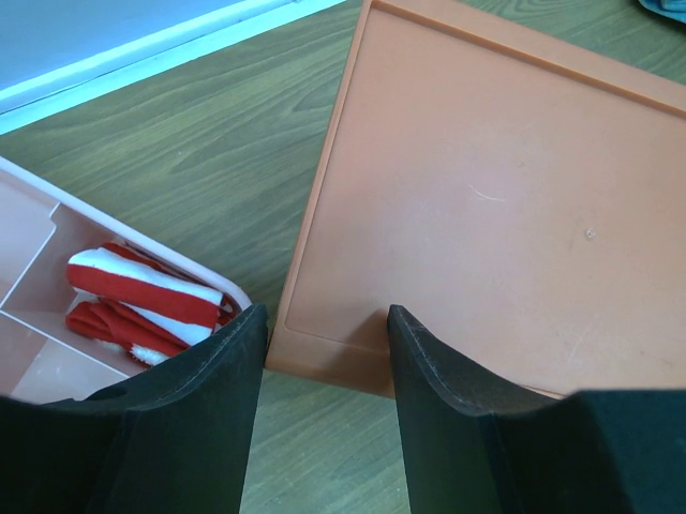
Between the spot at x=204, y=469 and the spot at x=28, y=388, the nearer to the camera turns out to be the spot at x=204, y=469.
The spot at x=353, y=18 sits 13 in from the camera.
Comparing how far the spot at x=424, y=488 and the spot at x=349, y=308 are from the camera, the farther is the spot at x=349, y=308.
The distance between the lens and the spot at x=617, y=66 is 7 in.
